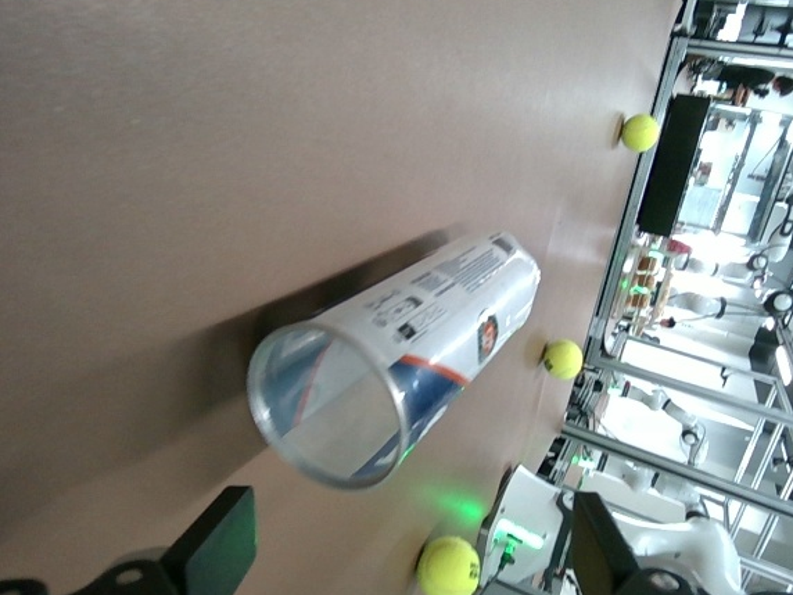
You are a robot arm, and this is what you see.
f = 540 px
| end effector line-up move for the can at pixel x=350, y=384 (centimetres) | 3.0 to the left, then 2.9 up |
| tip-to-tennis ball at pixel x=448, y=569 offset (centimetres) | 1.0 to the right, then 22.3 down, then 35.7 forward |
